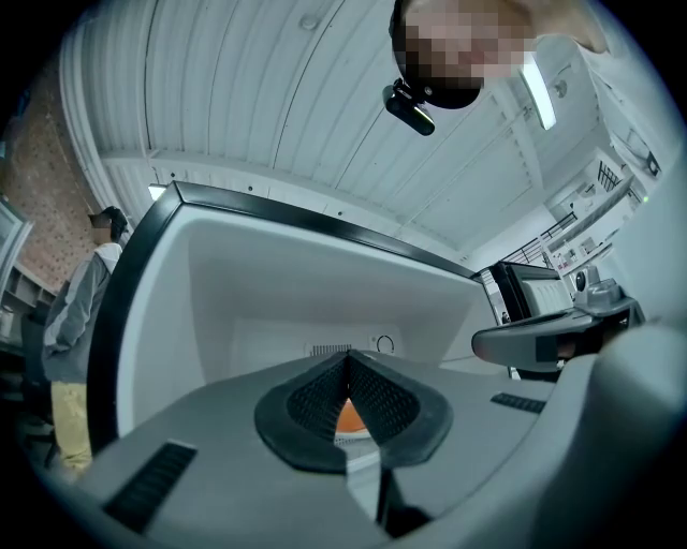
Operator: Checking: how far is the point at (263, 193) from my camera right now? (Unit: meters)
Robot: approximately 1.771 meters
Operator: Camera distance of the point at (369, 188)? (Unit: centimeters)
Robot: approximately 188.1 centimeters
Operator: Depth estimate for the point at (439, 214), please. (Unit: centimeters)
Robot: approximately 233.4 centimeters
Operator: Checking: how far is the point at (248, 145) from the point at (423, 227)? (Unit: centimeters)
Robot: approximately 271.9 centimeters
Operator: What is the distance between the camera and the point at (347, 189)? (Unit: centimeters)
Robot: approximately 187.1 centimeters
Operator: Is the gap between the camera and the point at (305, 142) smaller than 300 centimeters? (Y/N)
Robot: Y
